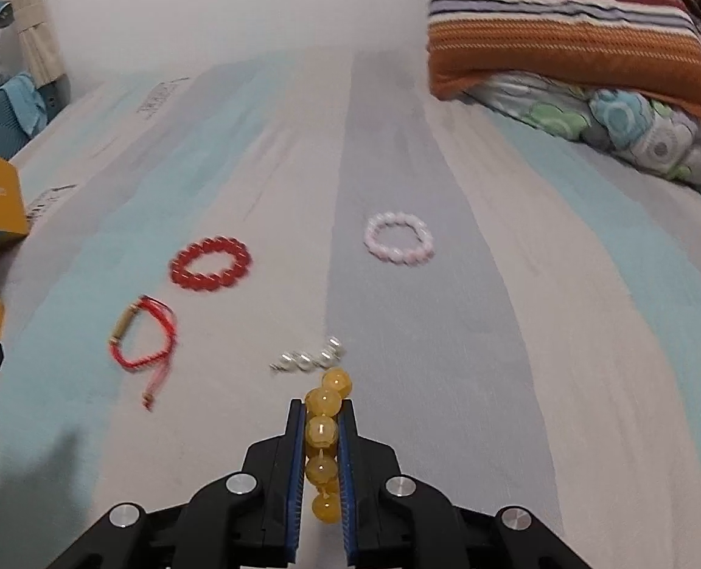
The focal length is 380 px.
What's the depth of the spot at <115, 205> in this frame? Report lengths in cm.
Around 44.0 cm.
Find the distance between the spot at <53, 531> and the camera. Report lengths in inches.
5.7 in, roughly.
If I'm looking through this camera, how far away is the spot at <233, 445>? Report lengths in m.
It's about 0.203 m away.
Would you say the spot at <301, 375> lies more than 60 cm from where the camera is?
No
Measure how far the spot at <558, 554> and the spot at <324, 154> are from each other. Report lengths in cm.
About 52.9 cm, straight-line.
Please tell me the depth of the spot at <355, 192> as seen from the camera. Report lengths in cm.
42.1 cm.
